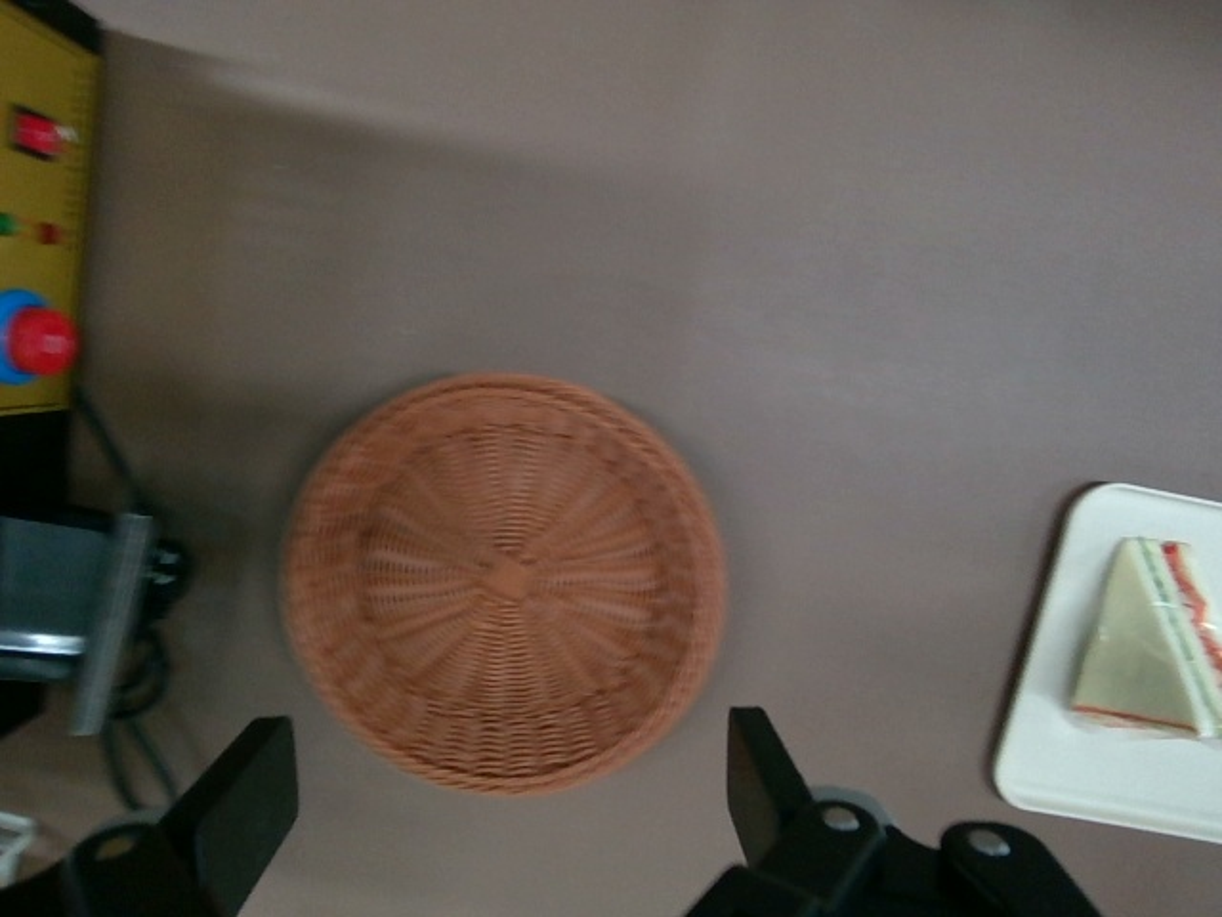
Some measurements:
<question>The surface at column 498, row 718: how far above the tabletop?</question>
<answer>0.8 inches</answer>
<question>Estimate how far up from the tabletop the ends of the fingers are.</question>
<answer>15.0 inches</answer>
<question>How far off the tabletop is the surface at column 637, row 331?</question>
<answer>0.0 inches</answer>
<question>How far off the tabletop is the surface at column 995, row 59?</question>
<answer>0.0 inches</answer>
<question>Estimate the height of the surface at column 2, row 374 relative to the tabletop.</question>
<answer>3.4 inches</answer>
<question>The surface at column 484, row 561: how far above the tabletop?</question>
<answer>0.7 inches</answer>
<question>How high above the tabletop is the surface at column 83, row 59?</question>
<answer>1.2 inches</answer>
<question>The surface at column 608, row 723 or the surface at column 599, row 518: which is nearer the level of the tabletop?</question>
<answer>The surface at column 599, row 518</answer>
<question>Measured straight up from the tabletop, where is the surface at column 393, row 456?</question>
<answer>1.2 inches</answer>
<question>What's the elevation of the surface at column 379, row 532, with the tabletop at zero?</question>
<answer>0.6 inches</answer>
